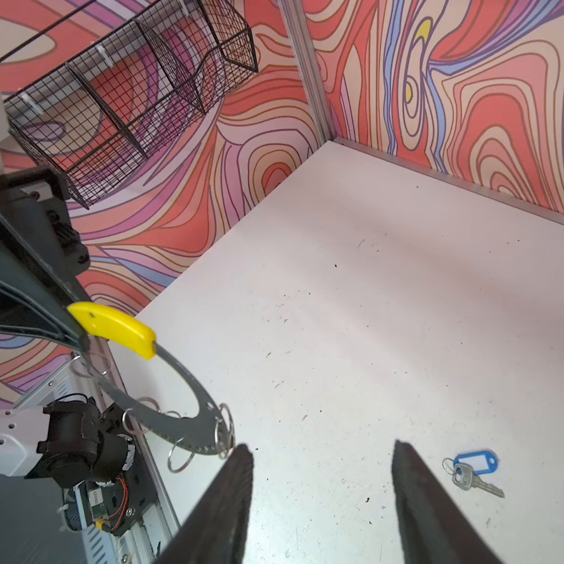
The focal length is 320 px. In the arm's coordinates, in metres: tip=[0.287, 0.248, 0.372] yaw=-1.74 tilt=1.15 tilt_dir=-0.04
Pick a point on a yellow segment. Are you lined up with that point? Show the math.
Yellow segment: pixel (113, 328)
Where the gripper would land, going straight down: (402, 523)
Gap right in the image ~ -0.096 m
Gap up in the image ~ 0.057 m
Image right, in the arm's axes = (cos(yaw), sin(yaw)) = (cos(-1.74), sin(-1.74)) = (-0.168, -0.986)
Image up, in the arm's axes = (-sin(yaw), cos(yaw)) = (0.986, -0.168)
Move = gap right * image right + gap up * image up = -0.096 * (-0.168, -0.986) + 0.057 * (0.986, -0.168) = (0.072, 0.085) m
Goal = tip + move = (0.287, 0.248) + (0.072, 0.085) = (0.359, 0.333) m
Length of the move = sqrt(0.072**2 + 0.085**2) = 0.111 m
Lined up (within 0.02 m)? 0.111 >= 0.02, so no
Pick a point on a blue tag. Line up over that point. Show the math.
Blue tag: pixel (476, 461)
Where the gripper would land, going straight down: (402, 523)
Gap right in the image ~ 0.097 m
Gap up in the image ~ 0.053 m
Image right, in the arm's axes = (cos(yaw), sin(yaw)) = (cos(-1.74), sin(-1.74)) = (-0.168, -0.986)
Image up, in the arm's axes = (-sin(yaw), cos(yaw)) = (0.986, -0.168)
Move = gap right * image right + gap up * image up = 0.097 * (-0.168, -0.986) + 0.053 * (0.986, -0.168) = (0.036, -0.105) m
Goal = tip + move = (0.287, 0.248) + (0.036, -0.105) = (0.323, 0.143) m
Length of the move = sqrt(0.036**2 + (-0.105)**2) = 0.111 m
Already lined up (within 0.02 m)? 0.111 >= 0.02, so no
